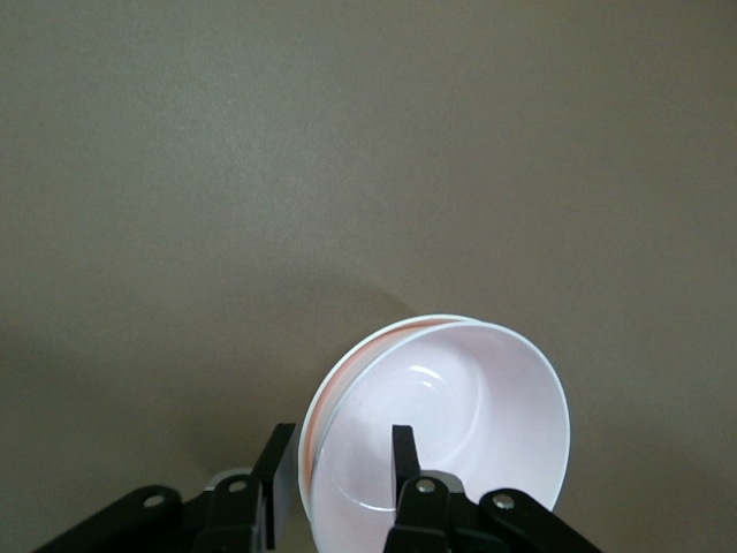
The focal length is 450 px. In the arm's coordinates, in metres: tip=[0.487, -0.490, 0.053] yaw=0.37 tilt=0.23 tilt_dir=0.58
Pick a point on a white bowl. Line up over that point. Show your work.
White bowl: pixel (344, 385)
Spot straight below the gripper: (328, 411)
Gap right in the image ≈ 0.003 m
Gap up in the image ≈ 0.020 m
Image right, in the arm's axes = (cos(yaw), sin(yaw)) = (cos(0.37), sin(0.37)) = (0.932, 0.362)
Image up, in the arm's axes = (-sin(yaw), cos(yaw)) = (-0.362, 0.932)
Move = gap right × image right + gap up × image up = 0.003 × (0.932, 0.362) + 0.020 × (-0.362, 0.932) = (-0.004, 0.020) m
Target = tip + move = (0.487, -0.490) + (-0.004, 0.020) = (0.483, -0.470) m
Length of the move = √((-0.004)² + 0.020²) = 0.02040 m
Lined up before the move (within 0.02 m)? 0.02040 ≥ 0.02, so no
